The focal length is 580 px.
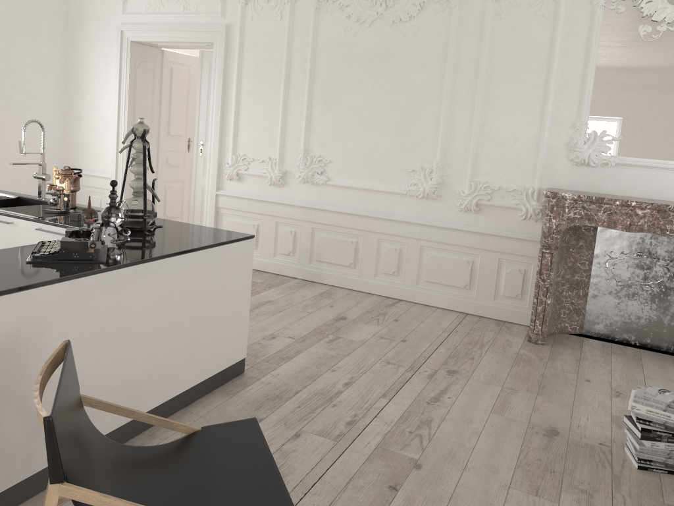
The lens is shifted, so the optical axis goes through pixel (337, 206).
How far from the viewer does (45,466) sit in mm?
2364

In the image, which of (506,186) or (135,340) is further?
(506,186)

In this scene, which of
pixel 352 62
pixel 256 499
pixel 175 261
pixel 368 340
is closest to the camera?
pixel 256 499

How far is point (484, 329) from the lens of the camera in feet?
16.3

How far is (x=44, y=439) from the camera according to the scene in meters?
2.34

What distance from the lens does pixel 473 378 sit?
390cm

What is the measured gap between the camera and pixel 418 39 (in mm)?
5393

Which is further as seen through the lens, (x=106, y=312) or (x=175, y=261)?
(x=175, y=261)

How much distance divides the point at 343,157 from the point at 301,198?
64cm

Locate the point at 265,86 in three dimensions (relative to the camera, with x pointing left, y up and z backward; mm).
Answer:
(752, 1259, -6124)

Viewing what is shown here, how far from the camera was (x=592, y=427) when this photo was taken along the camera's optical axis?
3.35 metres

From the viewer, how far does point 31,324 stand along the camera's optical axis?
87.3 inches

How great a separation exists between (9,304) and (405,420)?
211cm

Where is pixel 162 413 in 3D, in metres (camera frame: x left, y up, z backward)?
(0.90, -1.07, -3.00)

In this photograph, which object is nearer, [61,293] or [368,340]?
[61,293]

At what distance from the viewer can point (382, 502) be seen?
2.50m

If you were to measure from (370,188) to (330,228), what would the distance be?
62cm

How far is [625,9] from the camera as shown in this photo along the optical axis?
15.3 ft

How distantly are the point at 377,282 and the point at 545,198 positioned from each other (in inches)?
73.4

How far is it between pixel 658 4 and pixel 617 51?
43cm

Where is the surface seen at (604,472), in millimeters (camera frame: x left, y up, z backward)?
(-1325, -1317, -2881)

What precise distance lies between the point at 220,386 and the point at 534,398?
196cm

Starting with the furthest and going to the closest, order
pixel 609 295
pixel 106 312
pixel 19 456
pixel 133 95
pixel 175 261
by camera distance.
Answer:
pixel 133 95
pixel 609 295
pixel 175 261
pixel 106 312
pixel 19 456
